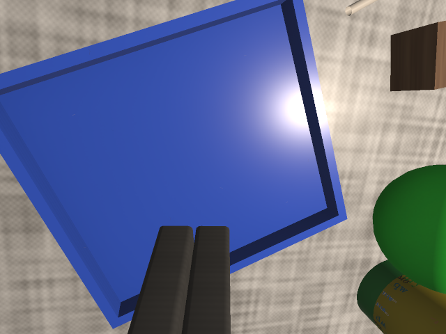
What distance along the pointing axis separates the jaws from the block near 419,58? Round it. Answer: Close to 3in.
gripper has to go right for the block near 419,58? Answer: yes
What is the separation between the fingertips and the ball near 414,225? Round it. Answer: I'd put it at 4in.
